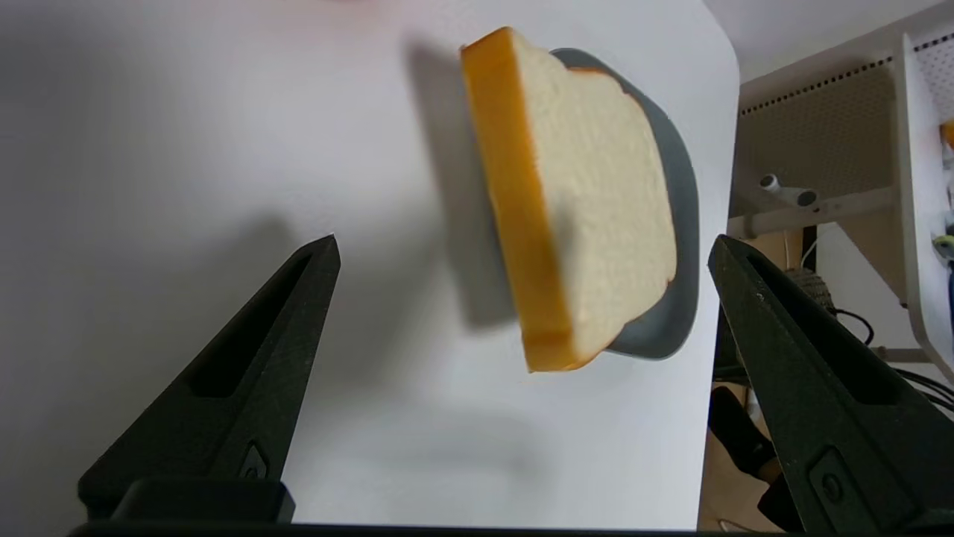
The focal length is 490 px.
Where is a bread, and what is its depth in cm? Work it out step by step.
Pixel: (596, 209)
Edges: (546, 50), (611, 341)
Apparent size = sqrt((611 - 546)**2 + (341 - 50)**2) = 298 px
Physical size ~ 10.3 cm
Depth = focal length * physical size / apparent size = 490 * 10.3 / 298 = 16.9 cm
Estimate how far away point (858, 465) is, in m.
0.07
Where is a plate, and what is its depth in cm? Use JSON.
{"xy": [682, 223], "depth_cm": 26.8}
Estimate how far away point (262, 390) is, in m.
0.08
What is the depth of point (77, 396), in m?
0.12
